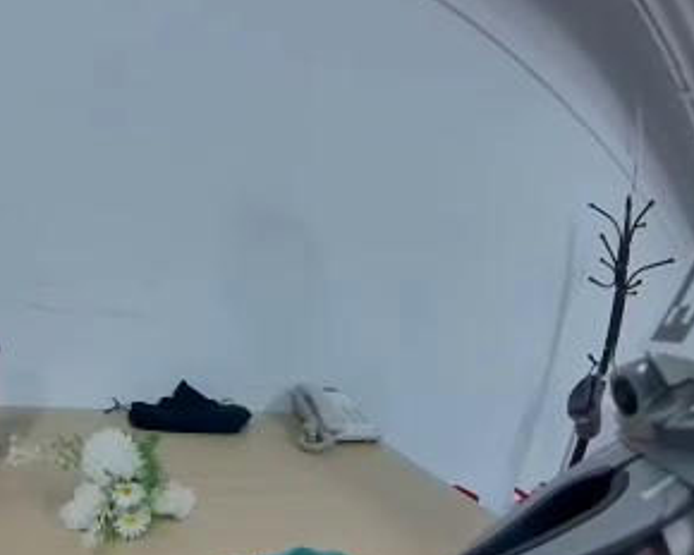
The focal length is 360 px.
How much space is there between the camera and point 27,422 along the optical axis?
47.4 centimetres

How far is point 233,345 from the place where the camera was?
798 mm

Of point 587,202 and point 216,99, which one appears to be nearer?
point 216,99

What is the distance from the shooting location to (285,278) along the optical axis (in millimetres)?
875

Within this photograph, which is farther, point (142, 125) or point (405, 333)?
point (405, 333)

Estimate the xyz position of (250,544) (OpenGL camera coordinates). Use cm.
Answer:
(-10.3, -29.9, -32.0)

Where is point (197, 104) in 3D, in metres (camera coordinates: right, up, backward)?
(-0.316, 0.408, -0.778)

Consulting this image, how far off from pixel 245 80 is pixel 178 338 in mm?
632

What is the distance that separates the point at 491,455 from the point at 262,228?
1264 mm

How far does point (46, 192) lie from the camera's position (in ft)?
1.980

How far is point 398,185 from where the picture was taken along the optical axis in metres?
1.068

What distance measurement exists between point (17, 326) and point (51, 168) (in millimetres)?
337

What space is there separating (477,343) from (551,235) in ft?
2.120

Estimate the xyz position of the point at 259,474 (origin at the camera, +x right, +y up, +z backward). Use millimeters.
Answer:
(-135, -312, -500)

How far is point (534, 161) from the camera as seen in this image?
4.812 feet

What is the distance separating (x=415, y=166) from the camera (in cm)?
110.3

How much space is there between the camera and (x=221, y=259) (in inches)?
31.21

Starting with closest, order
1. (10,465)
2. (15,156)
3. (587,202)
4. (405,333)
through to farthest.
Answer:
1. (10,465)
2. (15,156)
3. (405,333)
4. (587,202)

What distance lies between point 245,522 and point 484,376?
112.4 centimetres

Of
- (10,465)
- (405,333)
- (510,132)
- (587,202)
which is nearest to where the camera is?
(10,465)

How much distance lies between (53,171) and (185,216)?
296mm

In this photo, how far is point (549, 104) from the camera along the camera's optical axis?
156.6cm
